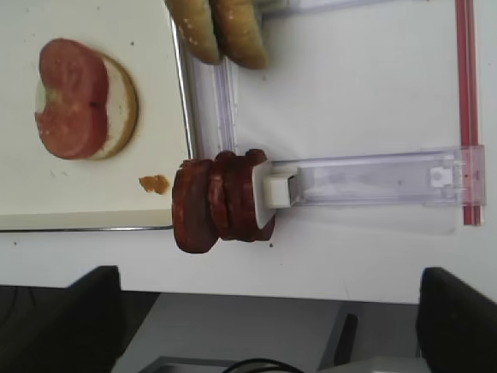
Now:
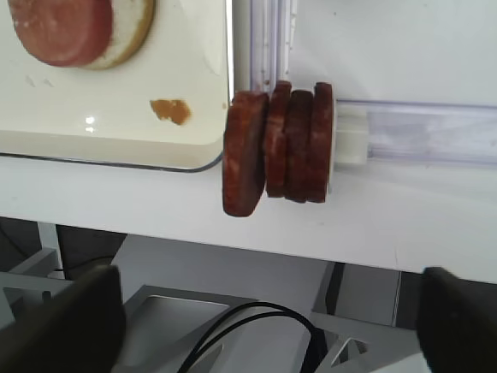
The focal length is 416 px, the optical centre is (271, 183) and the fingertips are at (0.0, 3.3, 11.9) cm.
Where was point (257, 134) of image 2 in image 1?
[201, 189]
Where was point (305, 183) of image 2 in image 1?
[243, 223]
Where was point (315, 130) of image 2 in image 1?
[245, 182]
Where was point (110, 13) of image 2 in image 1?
[106, 118]
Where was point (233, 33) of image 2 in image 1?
[192, 122]
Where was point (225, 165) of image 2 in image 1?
[173, 210]
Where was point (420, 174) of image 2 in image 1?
[349, 213]
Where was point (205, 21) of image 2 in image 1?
[174, 116]
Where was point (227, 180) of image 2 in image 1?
[176, 221]
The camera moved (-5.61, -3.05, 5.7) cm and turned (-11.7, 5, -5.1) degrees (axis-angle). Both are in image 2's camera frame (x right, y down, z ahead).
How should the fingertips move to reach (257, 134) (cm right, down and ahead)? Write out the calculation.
Match in image 1: (201, 189)
Lens distortion: small
Corrected for the turn = (201, 189) rotated by (11.7, -5, 5.1) degrees = (165, 94)
Parallax in x = 165 - 257 = -92 px
Pixels from centre = 165 - 271 = -106 px
Depth = (focal length · move right - pixels from centre · move ahead) / parallax = (416 · (-5.61) - (-106) · 5.7) / (-92) = (-2333.76 - (-604.2)) / (-92) = -1729.56 / (-92) = 18.8 cm
Right of the camera = (x - centre x) · depth / focal length = (257 - 271) · 18.8 / 416 = -0.6 cm
Down from the camera = (y - centre y) · depth / focal length = (134 - 183) · 18.8 / 416 = -2.2 cm
From the fingertips = (right, down, depth) - fingertips = (-0.6, -2.2, 18.8) - (0.0, 3.3, 11.9) = (-0.6, -5.5, 6.9) cm
Is that point where the fingertips would close? no
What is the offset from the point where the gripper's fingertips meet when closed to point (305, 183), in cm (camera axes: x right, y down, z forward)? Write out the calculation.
Match in image 1: (243, 223)
Lens distortion: small
Corrected for the turn = (243, 223) rotated by (11.7, -5, 5.1) degrees = (206, 133)
Parallax in x = 206 - 305 = -99 px
Pixels from centre = 206 - 271 = -65 px
Depth = (focal length · move right - pixels from centre · move ahead) / parallax = (416 · (-5.61) - (-65) · 5.7) / (-99) = (-2333.76 - (-370.5)) / (-99) = -1963.26 / (-99) = 19.8 cm
Right of the camera = (x - centre x) · depth / focal length = (305 - 271) · 19.8 / 416 = 1.6 cm
Down from the camera = (y - centre y) · depth / focal length = (183 - 183) · 19.8 / 416 = 0.0 cm
From the fingertips = (right, down, depth) - fingertips = (1.6, 0.0, 19.8) - (0.0, 3.3, 11.9) = (1.6, -3.3, 7.9) cm
Is that point where the fingertips would close? no
